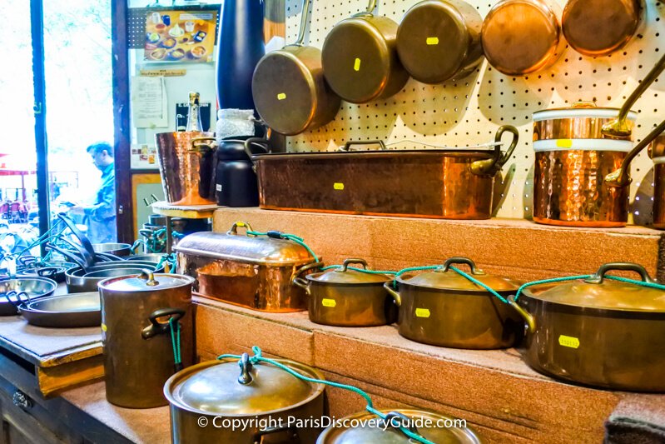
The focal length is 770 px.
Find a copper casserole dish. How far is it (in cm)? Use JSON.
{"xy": [245, 268], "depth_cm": 155.7}
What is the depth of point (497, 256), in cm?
137.8
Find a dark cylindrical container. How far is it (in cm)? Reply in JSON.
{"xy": [144, 336], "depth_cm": 145.7}
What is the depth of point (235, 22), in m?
1.949
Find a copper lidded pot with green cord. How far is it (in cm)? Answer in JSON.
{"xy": [456, 307], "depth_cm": 124.7}
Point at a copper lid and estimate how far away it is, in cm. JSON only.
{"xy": [239, 393], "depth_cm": 120.1}
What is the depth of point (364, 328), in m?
1.394
